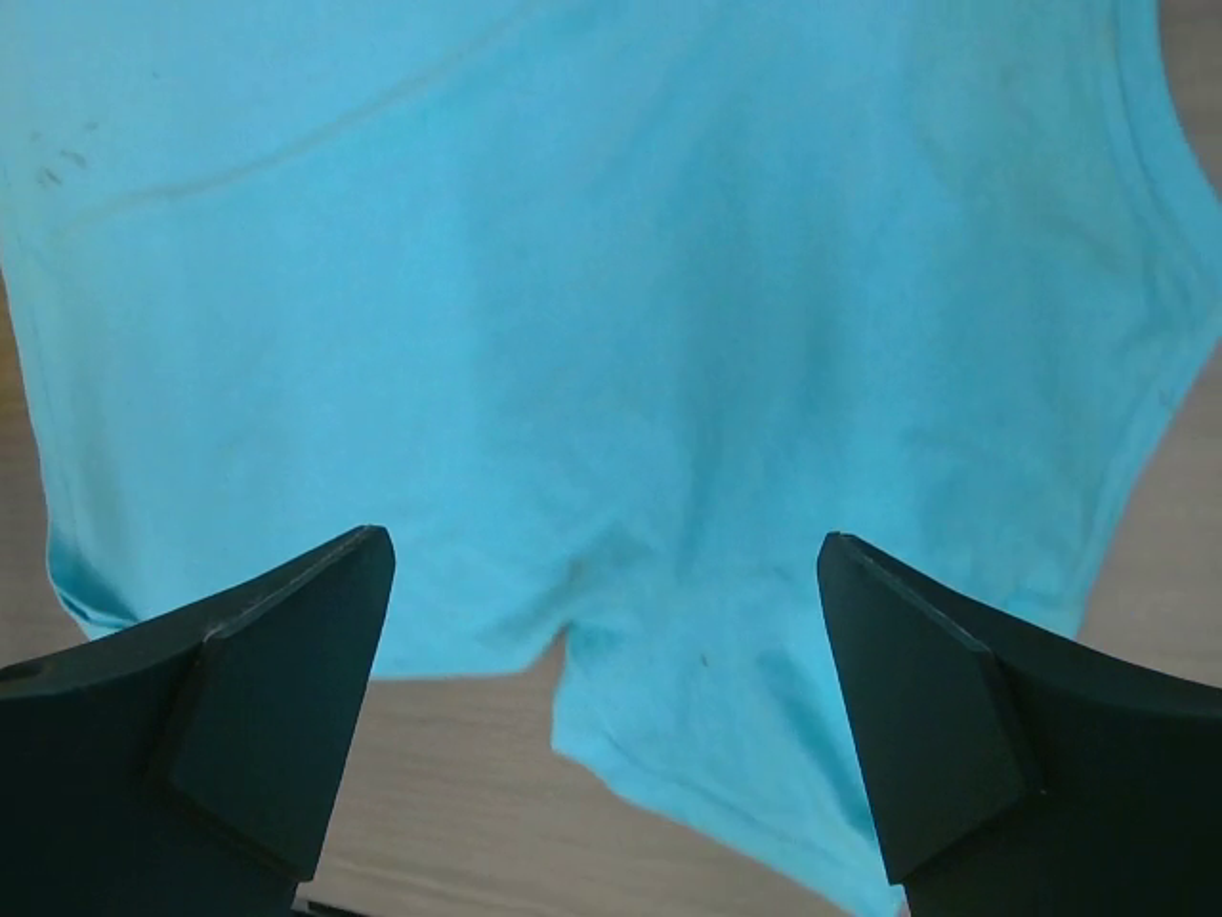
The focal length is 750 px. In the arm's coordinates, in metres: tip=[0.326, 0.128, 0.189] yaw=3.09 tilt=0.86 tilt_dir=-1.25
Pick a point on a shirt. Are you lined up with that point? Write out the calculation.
Shirt: pixel (611, 287)
Where the gripper would land, going straight down: (772, 467)
Gap right in the picture ≈ -0.071 m
Gap up in the picture ≈ 0.075 m
Picture right, in the arm's axes = (cos(yaw), sin(yaw)) = (cos(3.09), sin(3.09)) = (-0.999, 0.052)
Picture up, in the arm's axes = (-sin(yaw), cos(yaw)) = (-0.052, -0.999)
Move = gap right · picture right + gap up · picture up = -0.071 · (-0.999, 0.052) + 0.075 · (-0.052, -0.999) = (0.067, -0.079) m
New position = tip + move = (0.326, 0.128) + (0.067, -0.079) = (0.393, 0.049) m
Distance to move = √(0.067² + (-0.079)²) = 0.104 m
Lined up (within 0.02 m)? 0.104 ≥ 0.02, so no
